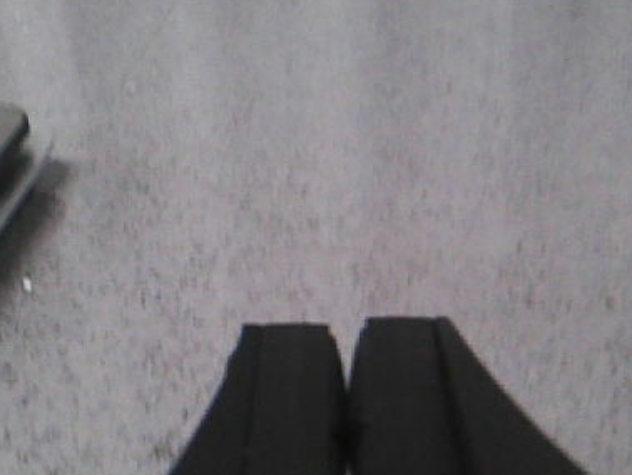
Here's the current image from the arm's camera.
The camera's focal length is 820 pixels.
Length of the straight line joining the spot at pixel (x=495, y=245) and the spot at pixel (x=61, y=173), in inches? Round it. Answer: About 8 in.
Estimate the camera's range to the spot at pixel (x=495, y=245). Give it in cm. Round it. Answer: 35 cm, roughly.
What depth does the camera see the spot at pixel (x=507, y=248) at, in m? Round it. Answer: 0.35 m or so.
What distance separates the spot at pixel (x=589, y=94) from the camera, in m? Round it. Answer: It's about 0.47 m away.
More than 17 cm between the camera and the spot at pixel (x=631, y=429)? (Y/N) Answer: Y.
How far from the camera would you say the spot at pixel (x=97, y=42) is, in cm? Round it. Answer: I'd say 57 cm.
